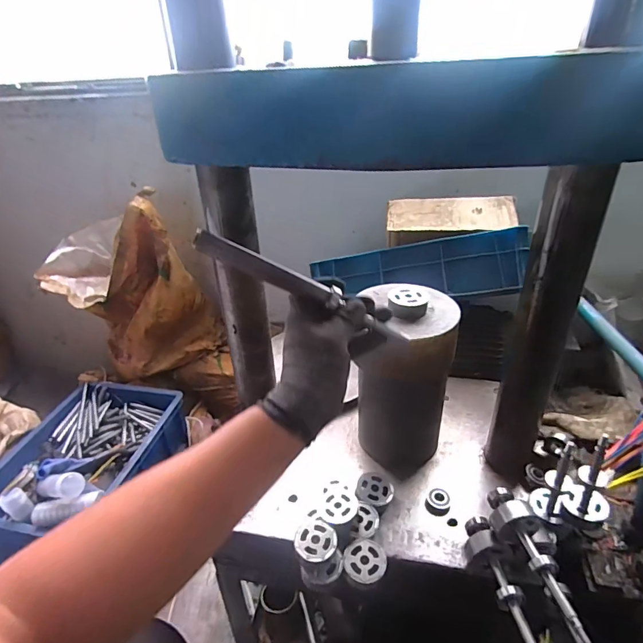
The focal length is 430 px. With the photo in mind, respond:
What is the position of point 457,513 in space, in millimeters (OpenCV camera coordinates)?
(192, 271, 606)

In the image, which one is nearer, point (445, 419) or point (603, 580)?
point (603, 580)

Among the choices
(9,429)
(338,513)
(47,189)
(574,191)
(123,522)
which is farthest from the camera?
(47,189)

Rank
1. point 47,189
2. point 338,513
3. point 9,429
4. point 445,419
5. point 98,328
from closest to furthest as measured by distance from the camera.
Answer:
point 338,513 < point 445,419 < point 9,429 < point 47,189 < point 98,328

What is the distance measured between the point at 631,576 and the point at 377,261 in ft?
2.111

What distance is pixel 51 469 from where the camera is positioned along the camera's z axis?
0.855 m

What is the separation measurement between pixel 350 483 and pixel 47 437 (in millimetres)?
788

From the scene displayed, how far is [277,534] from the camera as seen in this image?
58.8 centimetres

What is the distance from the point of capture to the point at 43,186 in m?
1.323

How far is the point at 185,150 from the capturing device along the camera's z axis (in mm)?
469

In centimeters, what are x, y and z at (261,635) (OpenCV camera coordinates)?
(-12.2, 63.2, 86.4)

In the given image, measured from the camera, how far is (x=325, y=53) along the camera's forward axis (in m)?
1.057

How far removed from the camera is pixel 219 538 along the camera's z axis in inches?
14.17

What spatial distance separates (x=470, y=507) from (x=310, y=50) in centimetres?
105.7

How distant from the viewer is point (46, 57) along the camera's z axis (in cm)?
146.3

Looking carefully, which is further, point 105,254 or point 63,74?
point 63,74

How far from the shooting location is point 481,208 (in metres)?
0.867

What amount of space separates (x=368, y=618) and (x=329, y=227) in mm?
896

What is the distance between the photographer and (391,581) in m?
0.846

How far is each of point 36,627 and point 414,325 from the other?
45.3cm

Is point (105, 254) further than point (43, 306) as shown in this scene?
No

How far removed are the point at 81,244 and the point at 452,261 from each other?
980 millimetres

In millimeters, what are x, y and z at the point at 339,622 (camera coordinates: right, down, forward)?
(36, 595, 849)
